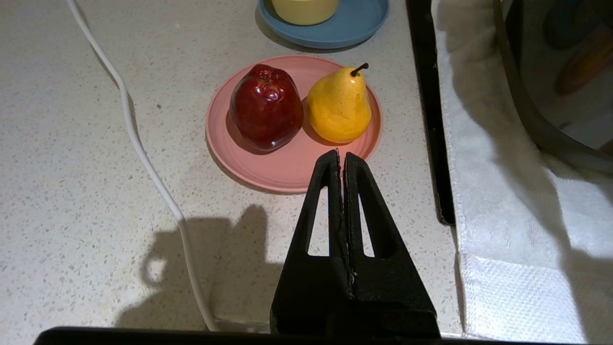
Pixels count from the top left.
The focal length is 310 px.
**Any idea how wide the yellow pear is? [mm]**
63

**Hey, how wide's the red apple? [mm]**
69

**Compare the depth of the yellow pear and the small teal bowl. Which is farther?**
small teal bowl

